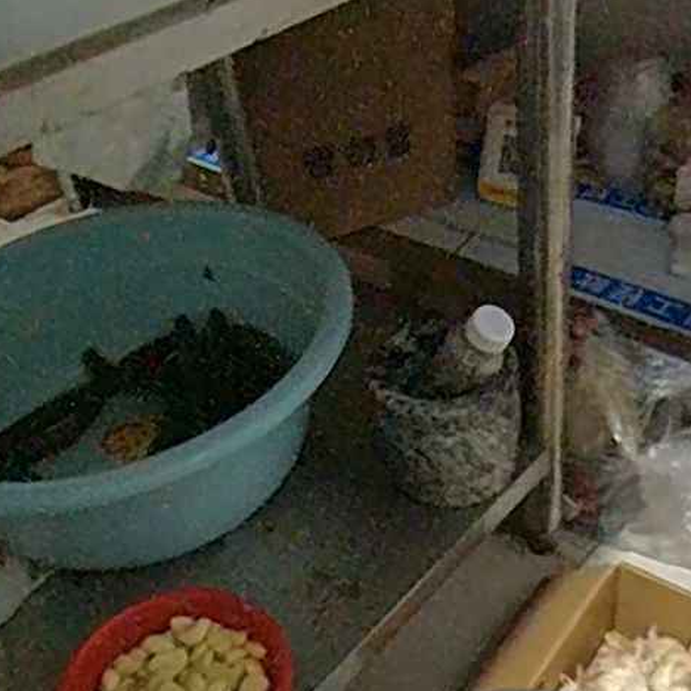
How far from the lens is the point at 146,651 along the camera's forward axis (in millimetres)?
722

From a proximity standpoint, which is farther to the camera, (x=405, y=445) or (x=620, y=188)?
(x=620, y=188)

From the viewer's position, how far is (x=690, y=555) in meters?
1.010

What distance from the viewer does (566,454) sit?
0.962 metres

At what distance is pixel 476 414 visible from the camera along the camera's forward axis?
81.4 centimetres

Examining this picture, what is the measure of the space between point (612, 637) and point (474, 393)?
324mm

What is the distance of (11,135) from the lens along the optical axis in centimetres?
31.4

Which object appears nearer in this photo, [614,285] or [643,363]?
[643,363]

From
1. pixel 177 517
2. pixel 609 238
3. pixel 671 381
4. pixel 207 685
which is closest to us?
pixel 207 685

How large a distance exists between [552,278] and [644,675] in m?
0.371

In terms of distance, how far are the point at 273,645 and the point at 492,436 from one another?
280 mm

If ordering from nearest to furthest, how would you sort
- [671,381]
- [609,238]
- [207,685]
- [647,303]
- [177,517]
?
[207,685] < [177,517] < [671,381] < [647,303] < [609,238]

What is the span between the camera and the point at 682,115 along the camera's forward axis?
49.44 inches

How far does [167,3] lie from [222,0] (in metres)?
0.031

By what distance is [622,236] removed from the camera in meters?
1.207

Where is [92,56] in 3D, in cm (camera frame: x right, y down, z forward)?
(-9.6, -11.0, 32.3)

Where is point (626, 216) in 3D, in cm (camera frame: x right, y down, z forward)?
(39.4, -18.2, 122.1)

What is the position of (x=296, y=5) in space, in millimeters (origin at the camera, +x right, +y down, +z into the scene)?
(-23, -159, 398)

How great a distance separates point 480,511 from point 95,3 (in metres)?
0.665

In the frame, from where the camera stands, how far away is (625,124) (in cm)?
127.8

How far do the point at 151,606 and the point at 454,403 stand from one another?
322 mm

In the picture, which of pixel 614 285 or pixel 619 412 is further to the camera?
pixel 614 285

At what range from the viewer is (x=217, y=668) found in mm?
707
